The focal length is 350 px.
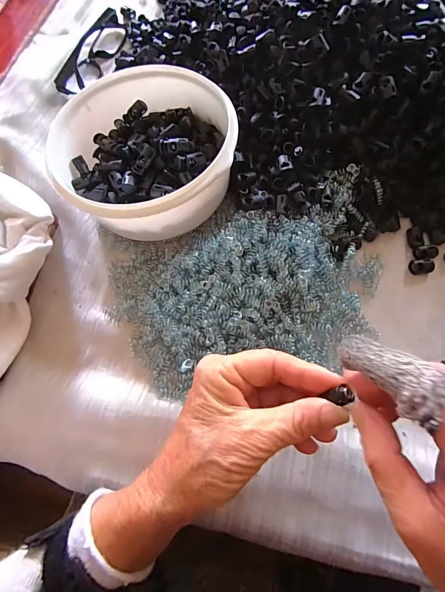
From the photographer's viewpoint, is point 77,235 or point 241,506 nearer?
point 241,506

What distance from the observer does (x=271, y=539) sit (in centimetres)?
28.4

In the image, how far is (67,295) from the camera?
33.2 centimetres

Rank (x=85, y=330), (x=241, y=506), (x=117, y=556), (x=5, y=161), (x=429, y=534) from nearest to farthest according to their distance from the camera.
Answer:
1. (x=429, y=534)
2. (x=117, y=556)
3. (x=241, y=506)
4. (x=85, y=330)
5. (x=5, y=161)

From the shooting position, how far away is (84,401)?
296mm

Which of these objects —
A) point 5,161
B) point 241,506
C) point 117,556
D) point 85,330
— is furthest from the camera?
point 5,161

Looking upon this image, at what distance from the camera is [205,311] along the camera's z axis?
0.299 m

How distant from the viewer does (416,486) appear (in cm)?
17.7

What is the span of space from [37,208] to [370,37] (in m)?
0.349

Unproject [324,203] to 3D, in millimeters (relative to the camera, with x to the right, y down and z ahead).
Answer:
(93, -87, 303)

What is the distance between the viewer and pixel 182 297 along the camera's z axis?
1.004 ft

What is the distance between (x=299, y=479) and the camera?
281 millimetres

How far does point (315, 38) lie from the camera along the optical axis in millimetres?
283

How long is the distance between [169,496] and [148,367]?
0.390 ft

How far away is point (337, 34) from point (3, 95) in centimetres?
38.0

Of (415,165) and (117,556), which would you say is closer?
(117,556)

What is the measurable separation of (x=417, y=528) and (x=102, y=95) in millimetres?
389

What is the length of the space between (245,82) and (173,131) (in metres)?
0.092

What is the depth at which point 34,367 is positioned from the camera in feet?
1.015

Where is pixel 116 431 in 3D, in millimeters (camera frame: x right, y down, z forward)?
(-83, 103, 292)

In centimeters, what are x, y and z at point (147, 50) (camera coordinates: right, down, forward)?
(-9.0, -29.4, 37.2)

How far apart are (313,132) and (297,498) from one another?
302 mm
